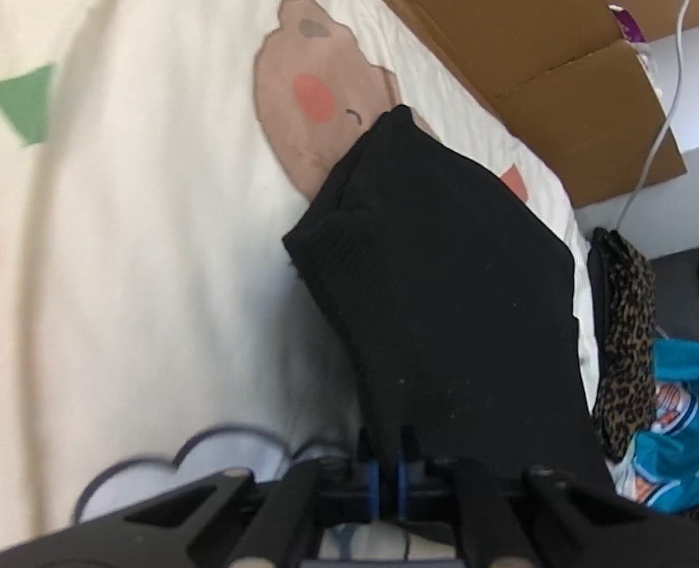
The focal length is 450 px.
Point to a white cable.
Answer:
[680, 62]

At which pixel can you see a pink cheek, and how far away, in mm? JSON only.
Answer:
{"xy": [316, 111], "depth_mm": 274}

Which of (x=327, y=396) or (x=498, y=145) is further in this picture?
(x=498, y=145)

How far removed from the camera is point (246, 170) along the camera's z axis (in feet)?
0.73

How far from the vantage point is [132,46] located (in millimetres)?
183

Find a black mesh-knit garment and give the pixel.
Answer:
[447, 296]

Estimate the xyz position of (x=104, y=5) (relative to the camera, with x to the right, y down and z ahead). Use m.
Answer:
(-0.131, -0.149, 0.169)

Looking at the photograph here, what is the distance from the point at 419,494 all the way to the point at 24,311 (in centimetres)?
14.5

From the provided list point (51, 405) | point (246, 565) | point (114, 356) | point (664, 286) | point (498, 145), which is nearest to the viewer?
point (246, 565)

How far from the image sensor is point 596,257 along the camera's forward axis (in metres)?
0.62

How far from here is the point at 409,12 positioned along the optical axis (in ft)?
1.55

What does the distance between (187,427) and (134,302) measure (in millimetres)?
55

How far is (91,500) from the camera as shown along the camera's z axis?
0.414ft

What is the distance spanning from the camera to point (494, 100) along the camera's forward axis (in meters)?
0.54

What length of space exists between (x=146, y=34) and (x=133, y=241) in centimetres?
12.0

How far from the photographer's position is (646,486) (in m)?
0.60

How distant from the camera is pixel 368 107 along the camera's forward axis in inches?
12.51

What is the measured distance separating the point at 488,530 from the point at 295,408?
0.15 m

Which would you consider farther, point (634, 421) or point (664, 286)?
point (664, 286)

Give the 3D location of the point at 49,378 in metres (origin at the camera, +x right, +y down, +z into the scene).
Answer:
(-0.110, 0.030, 0.129)
